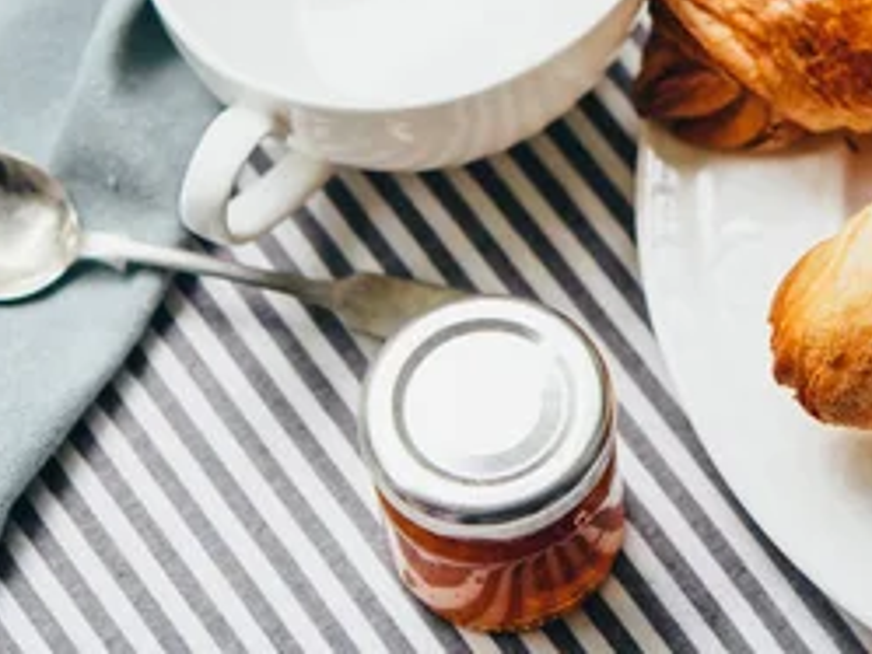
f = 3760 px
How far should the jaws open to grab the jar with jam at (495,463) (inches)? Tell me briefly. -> About 1.6 inches across.
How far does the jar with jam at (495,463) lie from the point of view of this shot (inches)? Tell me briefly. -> Close to 23.8 inches.
